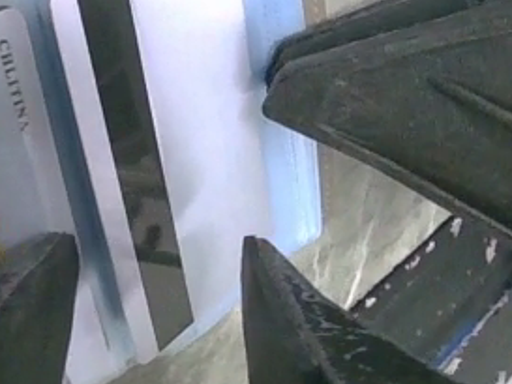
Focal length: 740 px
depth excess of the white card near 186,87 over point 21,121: 1 in
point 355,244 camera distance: 10 in
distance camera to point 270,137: 7 in
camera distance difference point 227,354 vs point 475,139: 2 in
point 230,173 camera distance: 7 in
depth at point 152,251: 6 in
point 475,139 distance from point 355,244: 4 in
